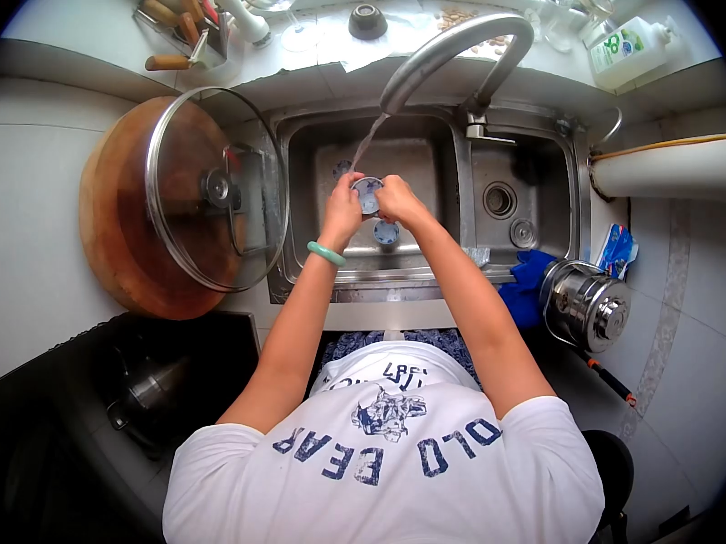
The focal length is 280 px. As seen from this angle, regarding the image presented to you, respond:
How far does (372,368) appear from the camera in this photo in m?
0.380

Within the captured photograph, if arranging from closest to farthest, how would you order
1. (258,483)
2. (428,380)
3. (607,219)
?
(258,483), (428,380), (607,219)

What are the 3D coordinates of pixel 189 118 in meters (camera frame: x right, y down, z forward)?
(-0.290, -0.259, 0.347)

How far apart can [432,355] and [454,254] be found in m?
0.174

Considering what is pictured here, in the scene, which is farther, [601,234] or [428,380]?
[601,234]

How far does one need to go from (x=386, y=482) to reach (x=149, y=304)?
350 mm

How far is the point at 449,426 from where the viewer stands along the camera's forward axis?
230mm

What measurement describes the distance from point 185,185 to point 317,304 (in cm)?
27.9

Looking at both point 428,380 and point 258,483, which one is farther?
point 428,380

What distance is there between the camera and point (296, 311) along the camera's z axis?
1.282 ft

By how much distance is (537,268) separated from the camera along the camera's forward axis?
55.4 centimetres

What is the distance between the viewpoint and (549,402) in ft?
0.714

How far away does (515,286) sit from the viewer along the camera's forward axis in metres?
0.555

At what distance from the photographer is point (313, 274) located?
398 millimetres

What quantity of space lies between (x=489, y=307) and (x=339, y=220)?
24.6 centimetres

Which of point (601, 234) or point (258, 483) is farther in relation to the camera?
point (601, 234)

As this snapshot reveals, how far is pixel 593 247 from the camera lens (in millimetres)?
534

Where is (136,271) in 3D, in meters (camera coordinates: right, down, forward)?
(-0.287, -0.001, 0.267)

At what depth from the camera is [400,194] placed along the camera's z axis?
0.409 m

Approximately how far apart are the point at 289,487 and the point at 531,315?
0.637 m

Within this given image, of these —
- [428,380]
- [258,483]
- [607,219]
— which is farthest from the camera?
[607,219]

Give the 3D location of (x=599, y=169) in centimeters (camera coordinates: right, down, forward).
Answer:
(60.1, -25.8, 47.6)

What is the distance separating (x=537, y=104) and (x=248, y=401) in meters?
0.813
